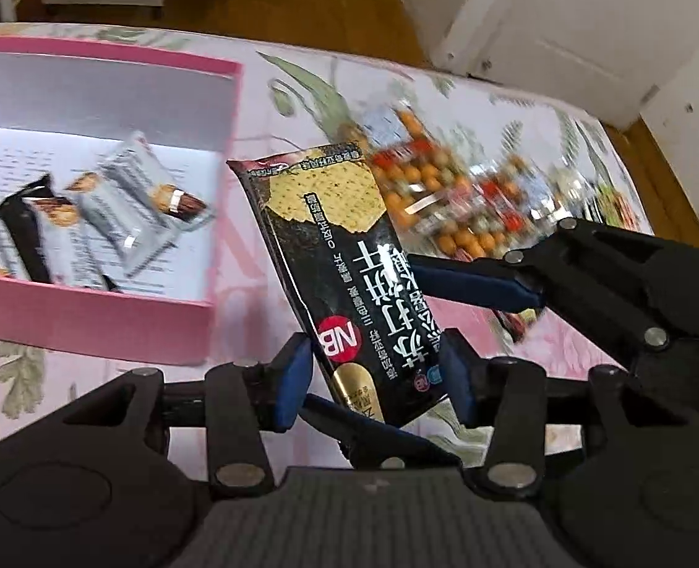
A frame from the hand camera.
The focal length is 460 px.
farther object (the spot at pixel (654, 207) | the spot at pixel (384, 223)): the spot at pixel (654, 207)
the spot at pixel (461, 231) z distance from camera: 16.6 inches
the spot at pixel (372, 98) depth value: 20.5 inches
the spot at pixel (330, 231) z-depth: 6.8 inches
more remote of the spot at pixel (641, 119) and the spot at pixel (589, 362): the spot at pixel (641, 119)
